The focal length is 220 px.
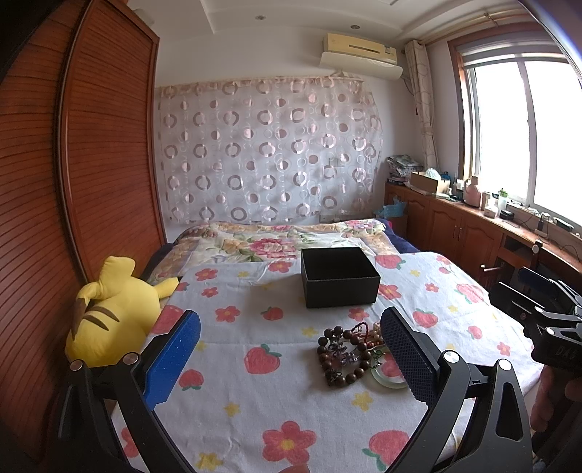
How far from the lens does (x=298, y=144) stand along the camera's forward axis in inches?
79.37

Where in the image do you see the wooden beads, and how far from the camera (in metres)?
(340, 355), 0.266 metres

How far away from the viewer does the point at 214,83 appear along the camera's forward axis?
64.87 inches

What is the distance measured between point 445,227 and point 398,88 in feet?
5.480

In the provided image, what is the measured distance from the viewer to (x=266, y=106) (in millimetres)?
1821

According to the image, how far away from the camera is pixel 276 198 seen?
2.202m

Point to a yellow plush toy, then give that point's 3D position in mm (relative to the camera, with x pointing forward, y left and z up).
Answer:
(112, 309), at (465, 502, -176)

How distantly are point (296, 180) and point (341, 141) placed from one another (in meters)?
0.612

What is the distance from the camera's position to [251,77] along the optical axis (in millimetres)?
1683

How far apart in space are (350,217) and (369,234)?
38.93 inches

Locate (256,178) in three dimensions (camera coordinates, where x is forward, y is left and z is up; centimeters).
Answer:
(209.6, 32.9, 67.2)

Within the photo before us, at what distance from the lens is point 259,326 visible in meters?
0.338

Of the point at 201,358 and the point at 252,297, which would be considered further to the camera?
the point at 252,297

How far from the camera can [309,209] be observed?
7.516 ft

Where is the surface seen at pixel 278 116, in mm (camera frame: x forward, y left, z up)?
(1880, 114, 1245)

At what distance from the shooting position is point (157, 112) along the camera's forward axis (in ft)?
5.433

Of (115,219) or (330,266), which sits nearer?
(330,266)

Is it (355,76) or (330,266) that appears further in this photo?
(355,76)

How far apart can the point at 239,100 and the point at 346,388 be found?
2.267m

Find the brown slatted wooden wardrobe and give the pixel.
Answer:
(91, 163)
